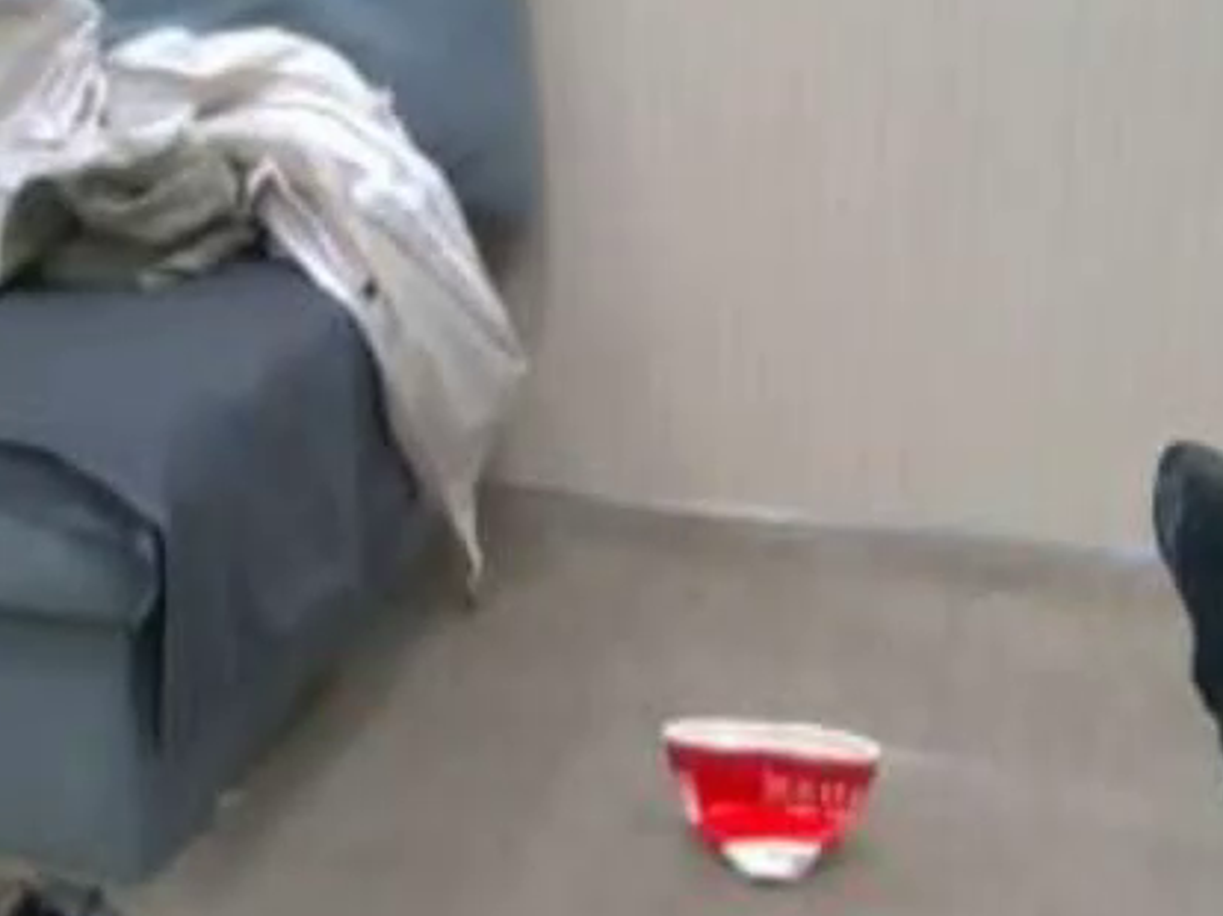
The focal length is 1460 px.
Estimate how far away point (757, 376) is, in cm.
163.0
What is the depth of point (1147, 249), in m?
1.468
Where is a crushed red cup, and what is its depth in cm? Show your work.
Pixel: (775, 790)
Edges: (683, 796), (857, 806)
Size in pixels = sqrt((857 - 683)**2 + (806 - 796)**2) = 174 px
Actual size ~ 12.7 cm
Depth = focal length * actual size / size in pixels = 1460 * 12.7 / 174 = 106.6 cm
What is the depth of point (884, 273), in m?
1.559
